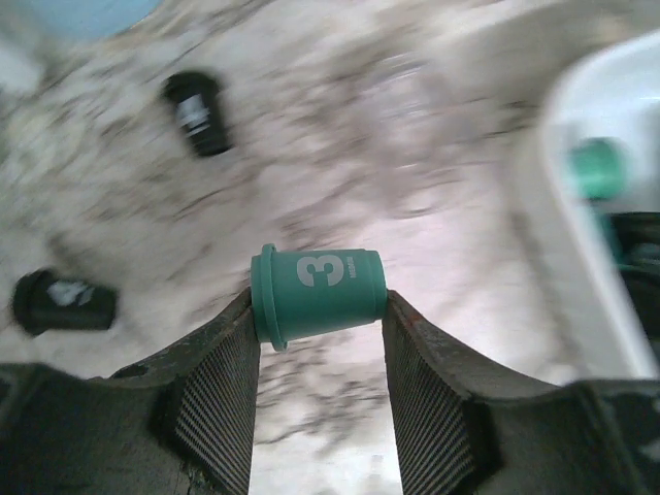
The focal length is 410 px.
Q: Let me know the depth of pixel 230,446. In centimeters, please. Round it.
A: 9 centimeters
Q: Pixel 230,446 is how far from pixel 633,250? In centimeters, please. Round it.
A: 22 centimeters
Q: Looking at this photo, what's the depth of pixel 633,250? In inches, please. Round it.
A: 8 inches
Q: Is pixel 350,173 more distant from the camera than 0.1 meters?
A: yes
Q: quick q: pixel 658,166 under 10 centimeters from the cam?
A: no
